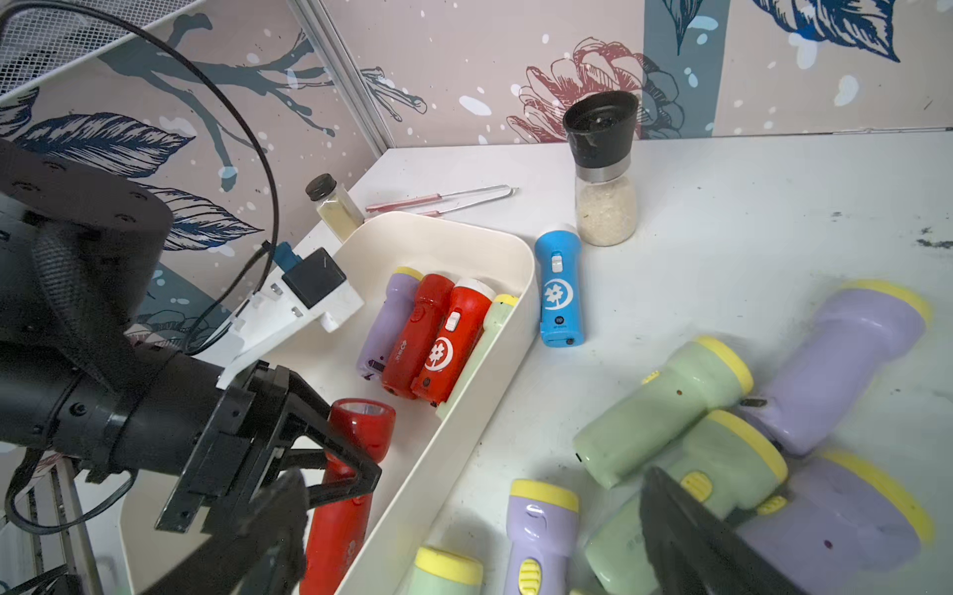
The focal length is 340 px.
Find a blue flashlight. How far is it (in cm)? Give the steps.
Location: (557, 244)
Endpoints: (557, 228), (561, 347)
Size in the image = sqrt((561 - 557)**2 + (347 - 228)**2) = 119 px
True size ~ 11.2 cm
Depth = focal length * true size / size in the image = 340 * 11.2 / 119 = 32.0 cm
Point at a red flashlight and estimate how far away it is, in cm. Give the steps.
Location: (432, 300)
Endpoints: (395, 394), (439, 275)
Size in the image = sqrt((439 - 395)**2 + (394 - 275)**2) = 127 px
True size ~ 12.0 cm
Depth = focal length * true size / size in the image = 340 * 12.0 / 127 = 32.1 cm
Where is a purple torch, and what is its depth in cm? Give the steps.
Location: (405, 279)
Endpoints: (367, 379), (411, 268)
Size in the image = sqrt((411 - 367)**2 + (379 - 268)**2) = 119 px
True size ~ 12.2 cm
Depth = focal length * true size / size in the image = 340 * 12.2 / 119 = 34.9 cm
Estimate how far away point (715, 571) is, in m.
0.067
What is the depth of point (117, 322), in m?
0.157
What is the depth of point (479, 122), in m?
0.616
